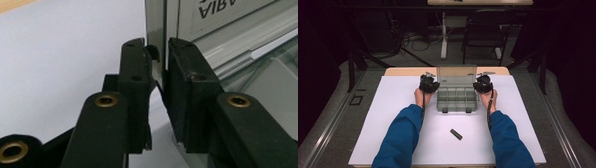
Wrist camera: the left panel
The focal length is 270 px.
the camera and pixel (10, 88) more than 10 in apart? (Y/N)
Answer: N
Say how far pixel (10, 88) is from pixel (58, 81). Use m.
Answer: 0.027 m
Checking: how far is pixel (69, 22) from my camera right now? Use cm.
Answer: 17.3 cm
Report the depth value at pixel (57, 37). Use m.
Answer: 0.166 m
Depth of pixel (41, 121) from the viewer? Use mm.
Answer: 140 mm
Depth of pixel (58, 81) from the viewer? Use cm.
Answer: 15.2 cm
